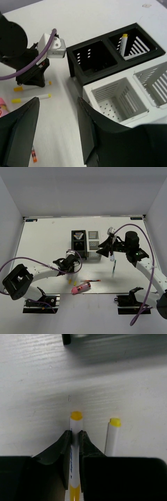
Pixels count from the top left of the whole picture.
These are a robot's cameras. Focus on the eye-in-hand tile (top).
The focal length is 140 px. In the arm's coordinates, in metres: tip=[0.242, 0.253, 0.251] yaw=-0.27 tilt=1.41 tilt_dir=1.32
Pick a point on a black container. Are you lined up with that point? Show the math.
Black container: pixel (116, 52)
Spot straight below the gripper: (72, 136)
Offset right in the picture ≈ 0.109 m
Offset up in the picture ≈ 0.150 m
Picture right, in the arm's axes = (cos(yaw), sin(yaw)) = (cos(-0.27), sin(-0.27)) = (0.964, -0.267)
Picture up, in the arm's axes = (-sin(yaw), cos(yaw)) = (0.267, 0.964)
Move = offset right · picture right + offset up · picture up = 0.109 · (0.964, -0.267) + 0.150 · (0.267, 0.964) = (0.145, 0.115) m
Target = tip + move = (0.242, 0.253) + (0.145, 0.115) = (0.387, 0.368) m
Distance to move = √(0.145² + 0.115²) = 0.185 m
Lined up (within 0.02 m)? 0.185 ≥ 0.02, so no
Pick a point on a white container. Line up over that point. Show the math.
White container: pixel (126, 94)
Spot straight below the gripper: (72, 136)
Offset right in the picture ≈ 0.124 m
Offset up in the picture ≈ 0.067 m
Picture right, in the arm's axes = (cos(yaw), sin(yaw)) = (cos(-0.27), sin(-0.27)) = (0.964, -0.267)
Picture up, in the arm's axes = (-sin(yaw), cos(yaw)) = (0.267, 0.964)
Move = offset right · picture right + offset up · picture up = 0.124 · (0.964, -0.267) + 0.067 · (0.267, 0.964) = (0.137, 0.031) m
Target = tip + move = (0.242, 0.253) + (0.137, 0.031) = (0.379, 0.284) m
Distance to move = √(0.137² + 0.031²) = 0.140 m
Lined up already (within 0.02 m)? 0.140 ≥ 0.02, so no
